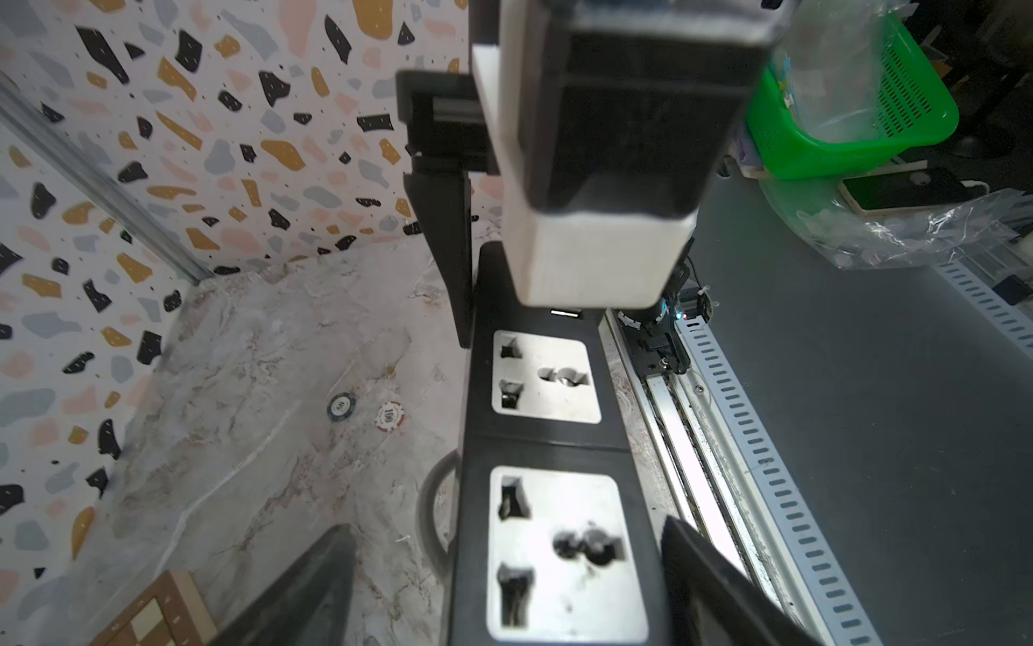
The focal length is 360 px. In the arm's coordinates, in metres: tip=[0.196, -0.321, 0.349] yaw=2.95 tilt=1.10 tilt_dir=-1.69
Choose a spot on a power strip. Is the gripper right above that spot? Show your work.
Power strip: at (565, 593)
Spot straight below the gripper: (510, 540)
Offset right in the picture ≈ 0.013 m
Offset up in the picture ≈ -0.012 m
Picture right, in the arm's axes = (cos(yaw), sin(yaw)) = (cos(2.95), sin(2.95)) = (-0.982, 0.190)
Picture up, in the arm's axes = (-sin(yaw), cos(yaw)) = (-0.190, -0.982)
Move = offset right · picture right + offset up · picture up = 0.013 · (-0.982, 0.190) + (-0.012) · (-0.190, -0.982) = (-0.010, 0.014) m
Target = tip + move = (0.196, -0.321) + (-0.010, 0.014) = (0.186, -0.307) m
Length of the move = √((-0.010)² + 0.014²) = 0.017 m
Lined up (within 0.02 m)? 0.017 < 0.02, so yes
